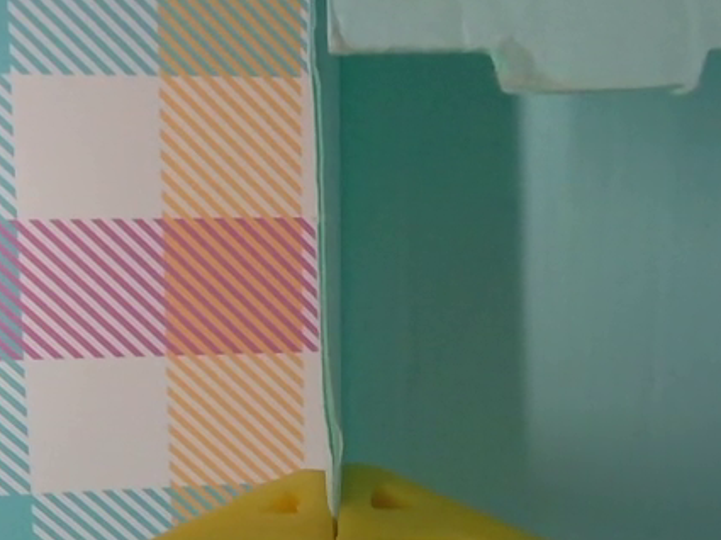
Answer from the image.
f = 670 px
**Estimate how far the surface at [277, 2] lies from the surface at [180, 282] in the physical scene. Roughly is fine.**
0.18m

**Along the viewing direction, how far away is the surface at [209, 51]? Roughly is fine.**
0.40m

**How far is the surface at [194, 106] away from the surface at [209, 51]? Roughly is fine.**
0.03m

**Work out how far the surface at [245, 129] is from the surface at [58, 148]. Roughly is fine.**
0.11m

